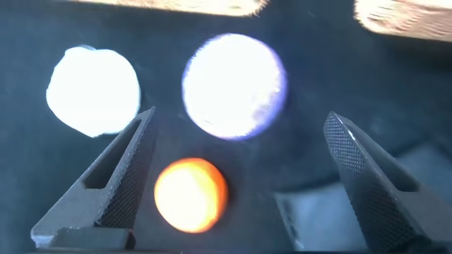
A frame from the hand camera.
**How about the orange tangerine at 191,194, does it exceed 3 centimeters across?**
Yes.

**Find the distance between the orange tangerine at 191,194 and the camera.**
About 22.7 centimeters.

